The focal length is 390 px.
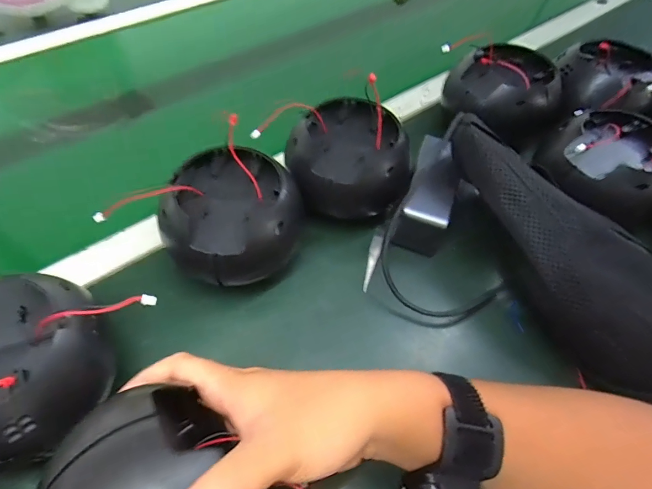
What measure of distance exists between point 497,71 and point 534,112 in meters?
0.070

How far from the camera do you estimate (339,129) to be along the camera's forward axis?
1.355 feet

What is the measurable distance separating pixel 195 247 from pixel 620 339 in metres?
0.355

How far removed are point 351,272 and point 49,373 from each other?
26.0 cm

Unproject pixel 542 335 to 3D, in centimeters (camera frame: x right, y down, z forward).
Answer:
(19.8, 8.3, 37.6)

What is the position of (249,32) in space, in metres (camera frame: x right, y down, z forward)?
(-0.137, -0.375, 0.685)

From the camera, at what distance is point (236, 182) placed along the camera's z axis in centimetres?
35.3

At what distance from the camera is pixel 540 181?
0.351 m

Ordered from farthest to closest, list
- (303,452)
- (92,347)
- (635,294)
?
(635,294)
(92,347)
(303,452)

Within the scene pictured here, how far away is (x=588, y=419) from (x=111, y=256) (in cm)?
40.4

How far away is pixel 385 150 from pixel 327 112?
80 millimetres

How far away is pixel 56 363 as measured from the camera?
254 millimetres

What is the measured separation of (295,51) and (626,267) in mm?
573

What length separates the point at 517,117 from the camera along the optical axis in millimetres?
525

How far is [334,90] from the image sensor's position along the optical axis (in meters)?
0.677

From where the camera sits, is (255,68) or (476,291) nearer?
(476,291)

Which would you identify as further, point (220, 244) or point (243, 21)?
point (243, 21)

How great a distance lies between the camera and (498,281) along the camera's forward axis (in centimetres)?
42.0

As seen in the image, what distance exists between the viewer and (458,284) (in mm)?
420

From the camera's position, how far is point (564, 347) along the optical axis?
0.368m

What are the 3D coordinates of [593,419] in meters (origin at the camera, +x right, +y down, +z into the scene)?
(0.161, 0.106, 0.250)

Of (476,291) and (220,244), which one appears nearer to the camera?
(220,244)

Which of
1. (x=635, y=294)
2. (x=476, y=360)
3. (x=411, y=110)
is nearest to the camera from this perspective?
(x=635, y=294)
